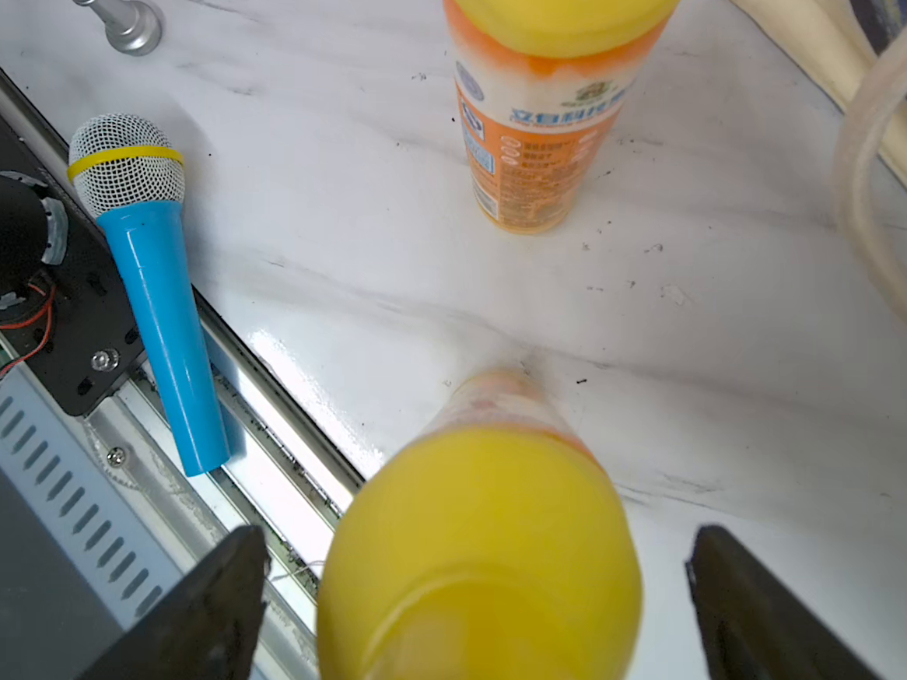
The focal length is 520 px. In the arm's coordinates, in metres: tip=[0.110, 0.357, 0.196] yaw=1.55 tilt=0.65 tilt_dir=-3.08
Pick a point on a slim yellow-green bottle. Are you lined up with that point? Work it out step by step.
Slim yellow-green bottle: at (418, 579)
Spot straight below the gripper: (501, 435)
Error right in the picture ~ -0.006 m
Error up in the picture ~ 0.007 m, ignoring height (the point only appears below the landing spot because of the viewpoint)
Picture right, in the arm's axes = (cos(yaw), sin(yaw)) = (cos(1.55), sin(1.55)) = (0.021, 1.000)
Picture up, in the arm's axes = (-sin(yaw), cos(yaw)) = (-1.000, 0.021)
Move = error right * picture right + error up * picture up = -0.006 * (0.021, 1.000) + 0.007 * (-1.000, 0.021) = (-0.007, -0.006) m
Goal = tip + move = (0.110, 0.357) + (-0.007, -0.006) = (0.103, 0.351) m
Distance to move = sqrt((-0.007)**2 + (-0.006)**2) = 0.009 m
Lined up (within 0.02 m)? 0.009 < 0.02, so yes
